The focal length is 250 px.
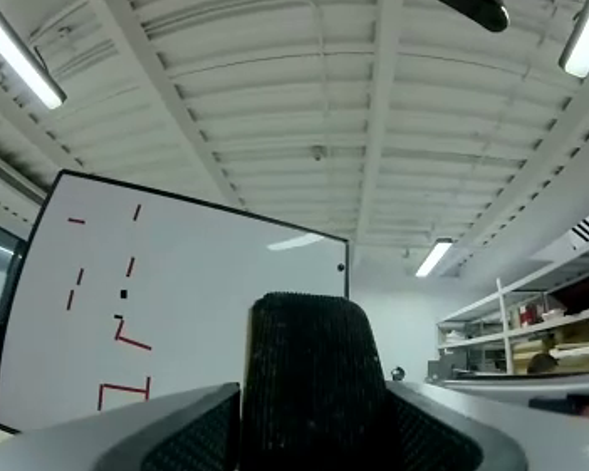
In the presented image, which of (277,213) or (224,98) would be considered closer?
(224,98)

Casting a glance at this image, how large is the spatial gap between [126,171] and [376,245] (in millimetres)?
3550

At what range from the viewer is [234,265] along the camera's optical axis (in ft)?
2.913

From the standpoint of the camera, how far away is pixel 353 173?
256.5 centimetres

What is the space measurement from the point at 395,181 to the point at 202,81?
2.042 meters

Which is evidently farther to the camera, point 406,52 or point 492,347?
point 492,347

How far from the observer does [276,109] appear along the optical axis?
1974 millimetres

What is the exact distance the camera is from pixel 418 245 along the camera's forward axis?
3697mm

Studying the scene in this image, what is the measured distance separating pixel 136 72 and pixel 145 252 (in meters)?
1.474

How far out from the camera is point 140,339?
0.678m

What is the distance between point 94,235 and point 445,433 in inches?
39.33

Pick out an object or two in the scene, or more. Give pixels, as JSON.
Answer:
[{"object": "eraser", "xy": [311, 460]}]

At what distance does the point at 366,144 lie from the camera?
7.063ft

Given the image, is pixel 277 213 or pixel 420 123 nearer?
pixel 420 123

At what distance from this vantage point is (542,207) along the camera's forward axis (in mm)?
2237

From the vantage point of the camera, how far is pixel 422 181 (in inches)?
98.79

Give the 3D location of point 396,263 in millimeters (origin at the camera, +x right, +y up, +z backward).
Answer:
(1878, -504, -4400)

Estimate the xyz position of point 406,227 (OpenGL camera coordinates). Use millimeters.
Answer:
(1578, 140, -3378)
